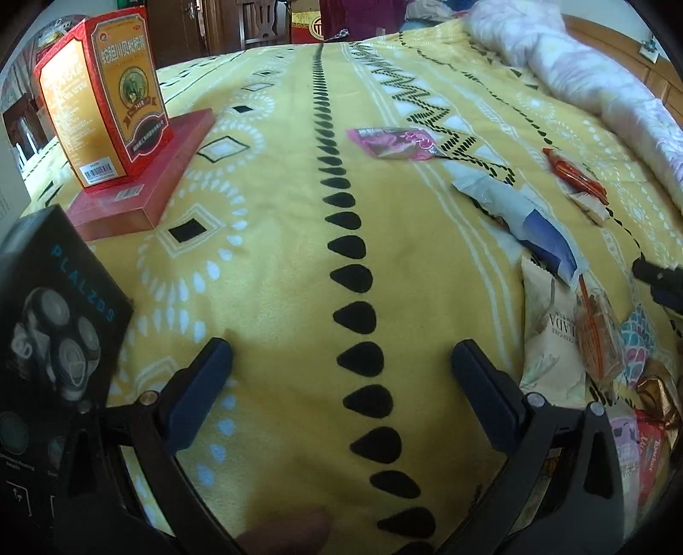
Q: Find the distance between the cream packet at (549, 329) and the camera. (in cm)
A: 9.4
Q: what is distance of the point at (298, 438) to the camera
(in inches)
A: 2.9
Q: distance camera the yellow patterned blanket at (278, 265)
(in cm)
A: 11.7
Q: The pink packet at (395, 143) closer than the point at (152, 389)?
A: no
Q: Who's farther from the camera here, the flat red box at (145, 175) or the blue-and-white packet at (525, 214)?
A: flat red box
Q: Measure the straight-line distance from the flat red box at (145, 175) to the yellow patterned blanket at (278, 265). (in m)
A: 0.137
